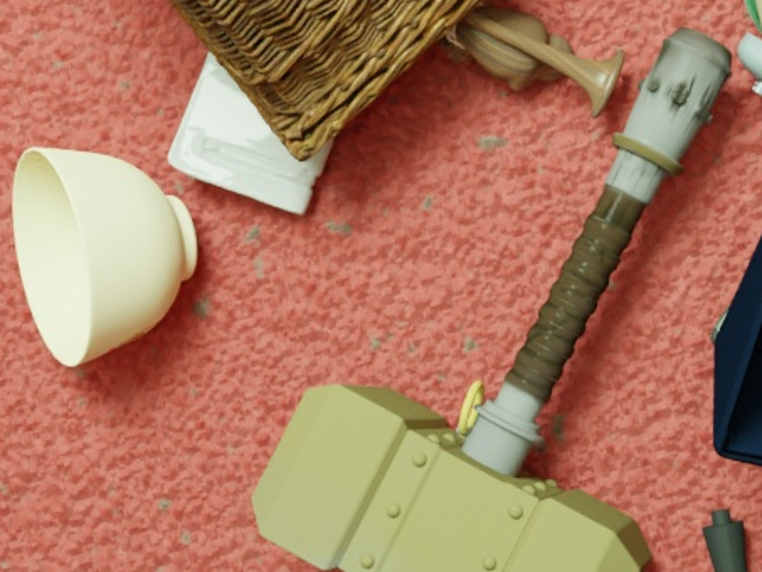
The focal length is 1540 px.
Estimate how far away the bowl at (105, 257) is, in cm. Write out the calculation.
Opposite edges: (75, 150), (75, 367)
Real size ≈ 11.9 cm
Apparent size = 367 − 150 = 217 px
Distance = focal length × real size ÷ apparent size = 1540 × 11.9 ÷ 217 = 84.5 cm
